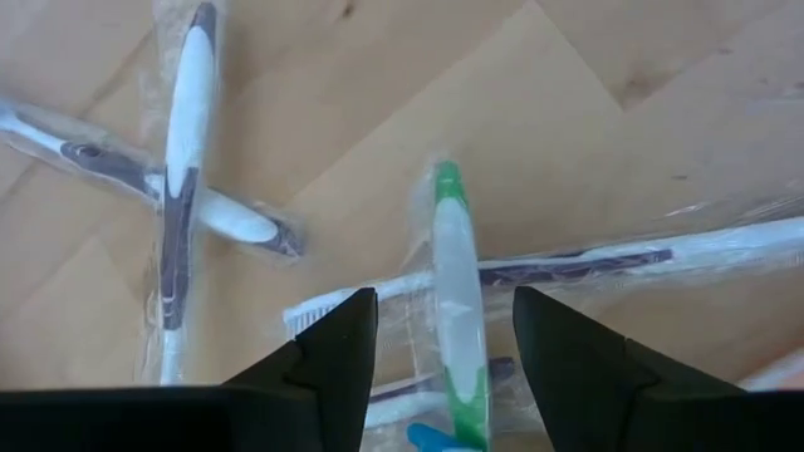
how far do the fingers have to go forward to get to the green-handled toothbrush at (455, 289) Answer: 0.011m
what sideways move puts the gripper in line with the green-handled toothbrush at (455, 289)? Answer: 0.005m right
